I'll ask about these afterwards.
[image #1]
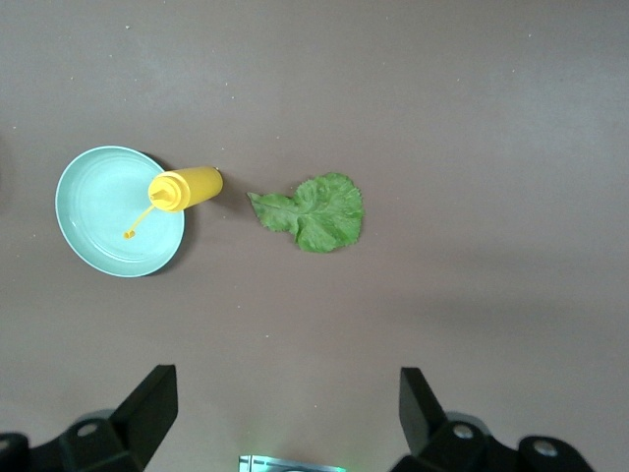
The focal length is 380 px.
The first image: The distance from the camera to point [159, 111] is 54.6 cm.
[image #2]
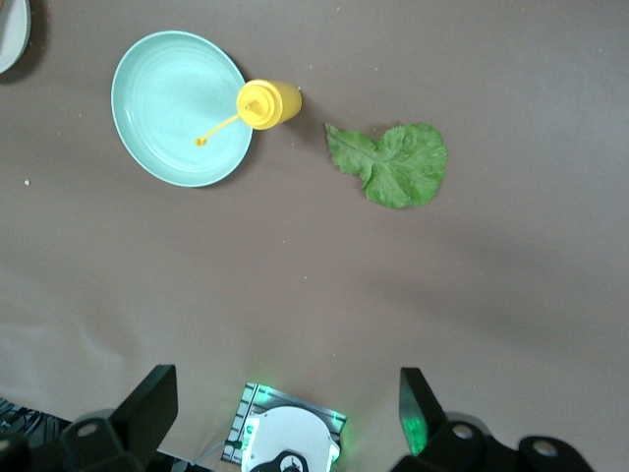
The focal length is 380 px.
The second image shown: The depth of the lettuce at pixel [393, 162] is 51.0 cm.
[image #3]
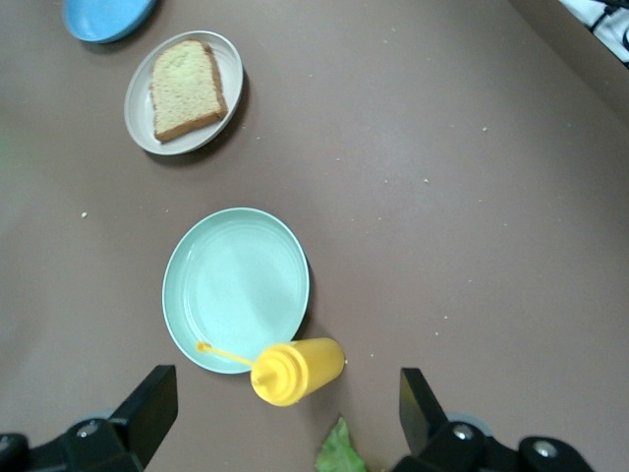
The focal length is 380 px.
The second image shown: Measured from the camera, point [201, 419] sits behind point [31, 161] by 15.7 cm.
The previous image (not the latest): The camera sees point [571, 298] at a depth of 55.2 cm.
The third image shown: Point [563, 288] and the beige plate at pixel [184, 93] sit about 53.6 cm from each other.
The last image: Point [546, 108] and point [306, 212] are 29.5 cm apart.
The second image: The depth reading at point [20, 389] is 77.8 cm.
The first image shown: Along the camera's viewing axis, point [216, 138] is 54.9 cm out.
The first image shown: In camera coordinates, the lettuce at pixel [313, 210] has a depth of 55.6 cm.
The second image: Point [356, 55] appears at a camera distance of 47.4 cm.
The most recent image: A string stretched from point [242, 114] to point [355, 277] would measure 28.3 cm.
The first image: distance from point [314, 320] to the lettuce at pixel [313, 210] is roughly 17.7 cm
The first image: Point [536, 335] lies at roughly 58.6 cm from the camera.
